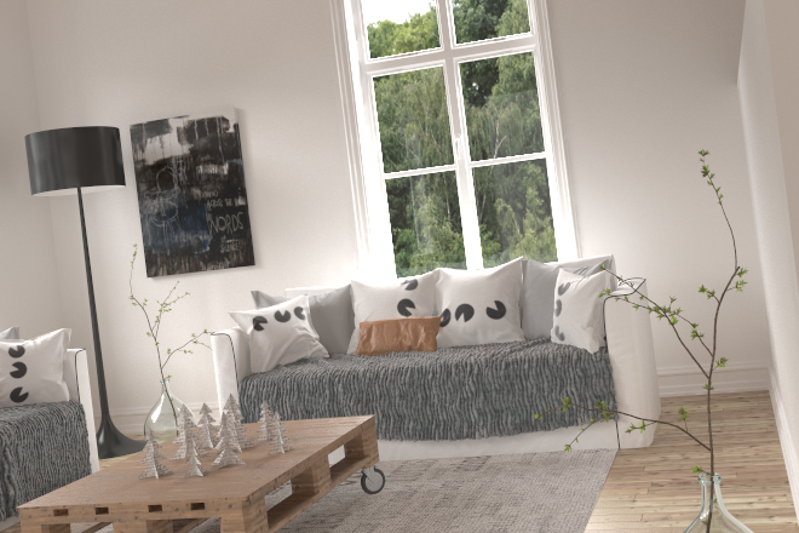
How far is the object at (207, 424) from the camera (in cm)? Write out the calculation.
Endpoints: (206, 403), (204, 446)
Real size ≈ 15.9 cm
Size in pixels = √((206 - 204)² + (446 - 403)²) = 43 px
Focal length ≈ 1070 px
Depth = focal length × real size / size in pixels = 1070 × 15.9 / 43 = 395.7 cm
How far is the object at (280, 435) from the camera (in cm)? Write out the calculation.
Endpoints: (275, 413), (279, 453)
Real size ≈ 13.8 cm
Size in pixels = √((279 - 275)² + (453 - 413)²) = 40 px
Depth = focal length × real size / size in pixels = 1070 × 13.8 / 40 = 369.1 cm
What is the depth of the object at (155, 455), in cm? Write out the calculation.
Endpoints: (147, 428), (170, 474)
Real size ≈ 16.9 cm
Size in pixels = √((170 - 147)² + (474 - 428)²) = 51 px
Depth = focal length × real size / size in pixels = 1070 × 16.9 / 51 = 354.6 cm
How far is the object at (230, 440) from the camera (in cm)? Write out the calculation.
Endpoints: (226, 411), (235, 465)
Real size ≈ 18.4 cm
Size in pixels = √((235 - 226)² + (465 - 411)²) = 55 px
Depth = focal length × real size / size in pixels = 1070 × 18.4 / 55 = 358.0 cm
